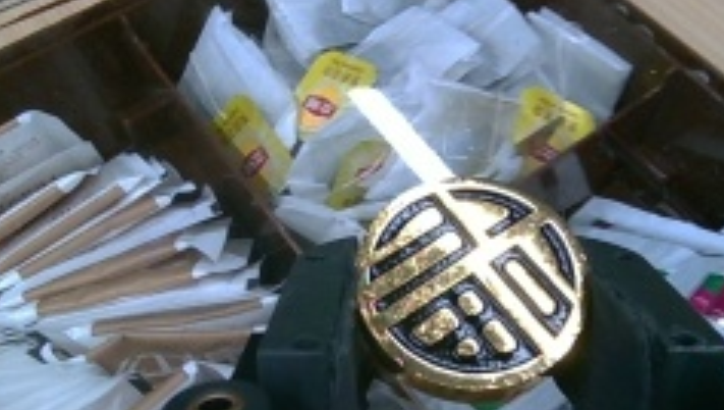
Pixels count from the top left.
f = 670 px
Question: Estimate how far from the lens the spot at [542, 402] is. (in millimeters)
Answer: 155

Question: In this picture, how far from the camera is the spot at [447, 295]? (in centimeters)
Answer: 9.4

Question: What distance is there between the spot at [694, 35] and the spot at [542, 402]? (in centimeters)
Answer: 20.2

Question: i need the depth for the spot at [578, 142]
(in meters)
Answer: 0.192

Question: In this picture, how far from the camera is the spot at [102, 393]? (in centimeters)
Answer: 16.0

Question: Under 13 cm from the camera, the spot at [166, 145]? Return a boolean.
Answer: False

